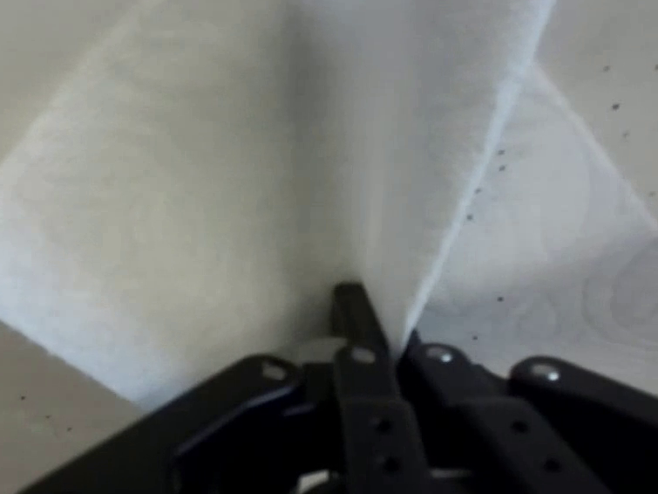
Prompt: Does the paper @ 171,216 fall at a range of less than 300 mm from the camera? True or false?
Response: True

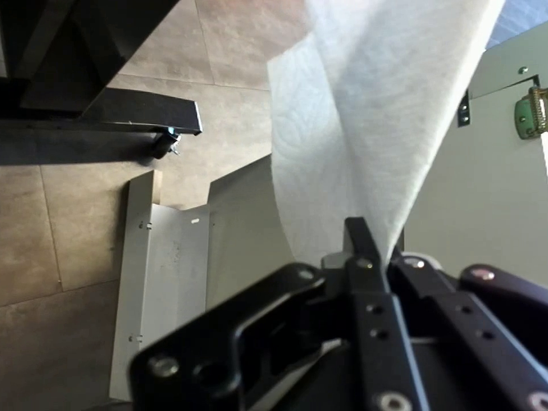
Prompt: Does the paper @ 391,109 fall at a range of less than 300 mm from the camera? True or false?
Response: True

